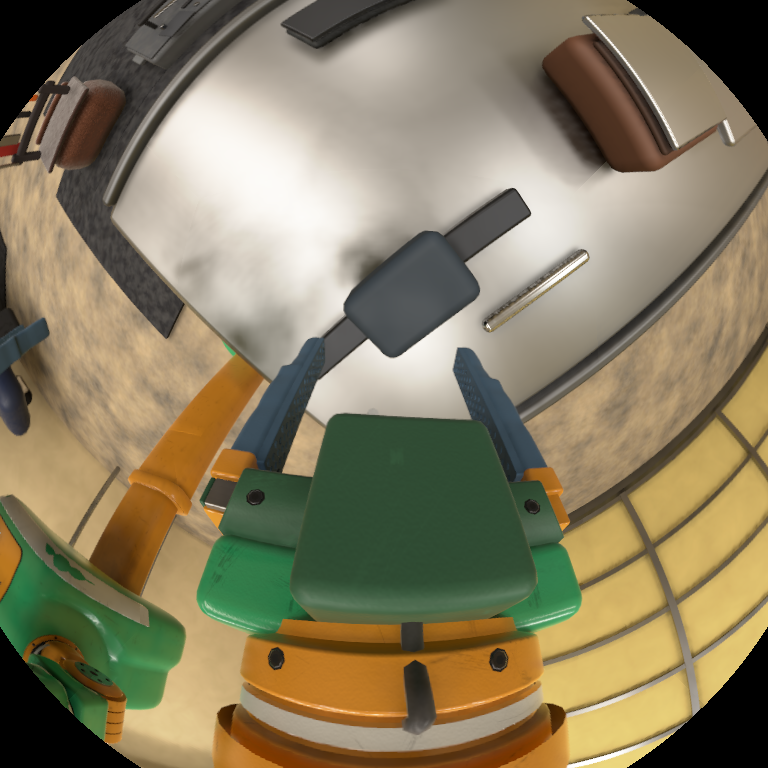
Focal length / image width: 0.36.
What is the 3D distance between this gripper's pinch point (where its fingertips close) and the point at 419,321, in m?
0.037

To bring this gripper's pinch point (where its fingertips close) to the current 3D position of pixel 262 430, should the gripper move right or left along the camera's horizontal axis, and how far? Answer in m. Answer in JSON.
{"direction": "left", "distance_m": 0.046}

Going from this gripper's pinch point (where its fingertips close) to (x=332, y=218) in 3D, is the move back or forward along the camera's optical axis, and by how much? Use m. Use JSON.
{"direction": "forward", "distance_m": 0.036}

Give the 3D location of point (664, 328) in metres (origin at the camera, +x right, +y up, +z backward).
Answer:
(1.633, 0.323, -0.967)

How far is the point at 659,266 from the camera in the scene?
19.2 centimetres

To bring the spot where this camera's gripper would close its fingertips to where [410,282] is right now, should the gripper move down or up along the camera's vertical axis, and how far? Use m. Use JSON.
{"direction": "up", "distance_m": 0.048}

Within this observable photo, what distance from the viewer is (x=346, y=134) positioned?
0.160 m

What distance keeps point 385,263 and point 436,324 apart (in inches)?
2.21

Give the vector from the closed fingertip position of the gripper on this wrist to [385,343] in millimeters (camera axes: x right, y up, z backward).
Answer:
(-3, 11, -28)

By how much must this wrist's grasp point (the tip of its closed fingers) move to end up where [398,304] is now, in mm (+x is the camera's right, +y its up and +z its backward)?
(6, 35, -12)

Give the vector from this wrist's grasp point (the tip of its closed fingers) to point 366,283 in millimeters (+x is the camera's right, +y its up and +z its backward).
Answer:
(-16, 50, -10)

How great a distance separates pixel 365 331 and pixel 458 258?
83 millimetres

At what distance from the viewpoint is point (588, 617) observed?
3.856 feet

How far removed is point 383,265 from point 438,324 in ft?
0.187

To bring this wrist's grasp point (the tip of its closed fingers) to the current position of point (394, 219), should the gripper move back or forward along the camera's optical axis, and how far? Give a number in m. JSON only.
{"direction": "forward", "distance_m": 0.036}

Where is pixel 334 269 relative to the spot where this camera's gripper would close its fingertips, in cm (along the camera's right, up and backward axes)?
(-4.8, 8.4, -6.1)

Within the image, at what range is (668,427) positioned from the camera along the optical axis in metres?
1.389

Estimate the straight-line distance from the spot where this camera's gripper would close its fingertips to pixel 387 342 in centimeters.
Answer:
3.0

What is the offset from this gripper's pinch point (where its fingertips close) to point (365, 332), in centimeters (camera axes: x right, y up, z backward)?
(-1.7, 1.8, -2.6)

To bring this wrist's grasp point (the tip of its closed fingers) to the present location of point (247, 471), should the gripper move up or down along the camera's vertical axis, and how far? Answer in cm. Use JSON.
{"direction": "down", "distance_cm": 4.1}
